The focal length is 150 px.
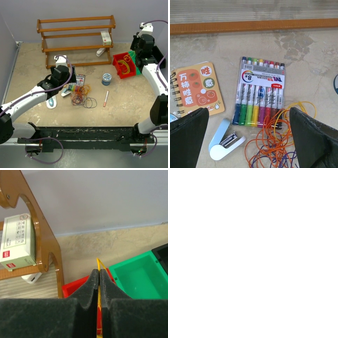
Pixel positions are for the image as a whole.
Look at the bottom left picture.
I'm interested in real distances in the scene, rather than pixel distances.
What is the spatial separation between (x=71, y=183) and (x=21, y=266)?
0.723 feet

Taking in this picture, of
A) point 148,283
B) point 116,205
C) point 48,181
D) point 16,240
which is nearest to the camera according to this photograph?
point 16,240

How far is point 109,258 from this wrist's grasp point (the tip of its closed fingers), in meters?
0.325

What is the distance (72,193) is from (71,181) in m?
0.036

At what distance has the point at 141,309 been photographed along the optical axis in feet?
0.103

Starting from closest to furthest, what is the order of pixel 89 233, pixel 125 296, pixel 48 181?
pixel 125 296 < pixel 48 181 < pixel 89 233

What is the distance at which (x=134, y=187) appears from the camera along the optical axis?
38.3cm

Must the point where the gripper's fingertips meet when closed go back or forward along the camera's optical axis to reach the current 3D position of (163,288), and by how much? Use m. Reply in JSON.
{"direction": "forward", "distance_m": 0.208}

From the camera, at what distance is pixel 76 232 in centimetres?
53.2

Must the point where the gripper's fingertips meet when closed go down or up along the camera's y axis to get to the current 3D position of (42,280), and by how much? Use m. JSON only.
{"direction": "down", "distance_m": 0.061}

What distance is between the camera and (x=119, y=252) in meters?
0.472

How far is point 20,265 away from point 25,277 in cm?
12.7

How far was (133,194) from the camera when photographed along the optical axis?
403 mm

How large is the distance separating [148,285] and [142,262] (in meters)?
0.067

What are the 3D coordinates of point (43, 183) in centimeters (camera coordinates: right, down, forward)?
(-9.3, -16.3, 36.5)

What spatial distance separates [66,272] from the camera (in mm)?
463

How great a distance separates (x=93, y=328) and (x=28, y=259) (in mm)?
250

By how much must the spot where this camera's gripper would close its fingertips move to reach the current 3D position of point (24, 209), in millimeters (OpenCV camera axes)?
(-148, -119, 212)

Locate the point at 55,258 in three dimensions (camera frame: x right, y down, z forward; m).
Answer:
(-0.074, 0.013, 0.410)

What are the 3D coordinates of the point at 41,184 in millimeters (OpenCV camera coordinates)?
(-98, -161, 367)

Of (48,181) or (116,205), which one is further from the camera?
(116,205)

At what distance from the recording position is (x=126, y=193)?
1.309 feet

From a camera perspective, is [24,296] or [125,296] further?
[24,296]

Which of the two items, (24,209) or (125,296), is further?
(24,209)

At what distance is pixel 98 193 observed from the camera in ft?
1.295

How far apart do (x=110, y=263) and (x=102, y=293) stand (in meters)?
0.379

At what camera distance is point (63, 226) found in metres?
0.506
